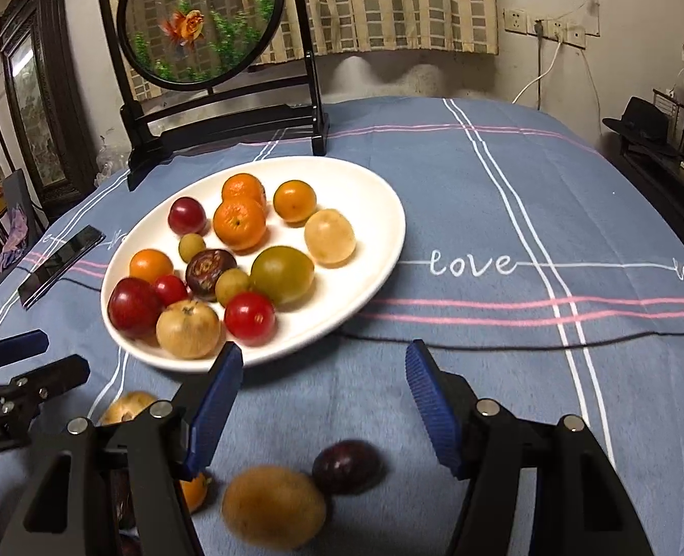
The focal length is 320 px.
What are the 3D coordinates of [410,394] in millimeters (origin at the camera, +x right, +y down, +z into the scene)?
(36, 62, 156)

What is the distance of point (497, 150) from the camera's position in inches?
13.18

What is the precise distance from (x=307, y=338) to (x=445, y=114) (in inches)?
17.65

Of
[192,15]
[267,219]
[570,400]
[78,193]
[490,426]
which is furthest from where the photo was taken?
[78,193]

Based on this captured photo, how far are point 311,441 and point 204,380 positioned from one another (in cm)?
8.1

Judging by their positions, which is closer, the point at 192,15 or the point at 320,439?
the point at 320,439

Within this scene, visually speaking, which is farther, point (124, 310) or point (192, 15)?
point (192, 15)

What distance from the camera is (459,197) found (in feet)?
0.902

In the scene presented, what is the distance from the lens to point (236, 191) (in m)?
0.259

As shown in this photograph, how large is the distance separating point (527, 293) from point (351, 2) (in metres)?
0.981

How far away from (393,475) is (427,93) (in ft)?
3.631

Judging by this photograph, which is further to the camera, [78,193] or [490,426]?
[78,193]

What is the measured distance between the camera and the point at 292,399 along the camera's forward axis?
0.539ft

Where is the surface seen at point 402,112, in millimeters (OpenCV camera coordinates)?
(106, -278, 473)

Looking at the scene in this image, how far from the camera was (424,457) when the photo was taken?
0.430 ft

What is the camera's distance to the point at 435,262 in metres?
0.224

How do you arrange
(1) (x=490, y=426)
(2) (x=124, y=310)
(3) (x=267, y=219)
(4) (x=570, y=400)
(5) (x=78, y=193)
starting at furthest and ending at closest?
(5) (x=78, y=193), (3) (x=267, y=219), (2) (x=124, y=310), (4) (x=570, y=400), (1) (x=490, y=426)

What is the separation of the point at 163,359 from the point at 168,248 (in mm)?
163

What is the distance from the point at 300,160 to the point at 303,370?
0.737 ft

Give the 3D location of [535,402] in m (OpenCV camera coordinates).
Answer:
(0.105, 0.068, 0.137)

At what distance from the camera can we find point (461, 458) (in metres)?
0.064

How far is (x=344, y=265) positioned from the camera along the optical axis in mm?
230

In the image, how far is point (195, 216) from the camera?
0.267 metres
